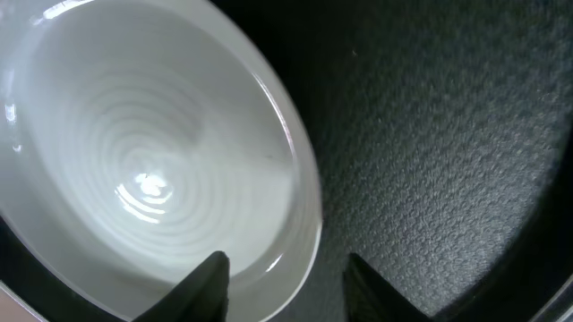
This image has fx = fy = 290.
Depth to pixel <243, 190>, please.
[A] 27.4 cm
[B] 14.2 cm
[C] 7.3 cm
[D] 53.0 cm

B

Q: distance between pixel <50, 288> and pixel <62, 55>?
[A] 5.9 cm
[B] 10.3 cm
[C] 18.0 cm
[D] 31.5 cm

C

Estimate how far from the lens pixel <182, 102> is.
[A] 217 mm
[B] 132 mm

B

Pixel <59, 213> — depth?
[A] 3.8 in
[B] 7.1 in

B

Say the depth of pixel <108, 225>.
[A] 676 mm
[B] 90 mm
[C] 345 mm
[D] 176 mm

D

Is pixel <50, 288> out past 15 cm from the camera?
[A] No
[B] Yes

B

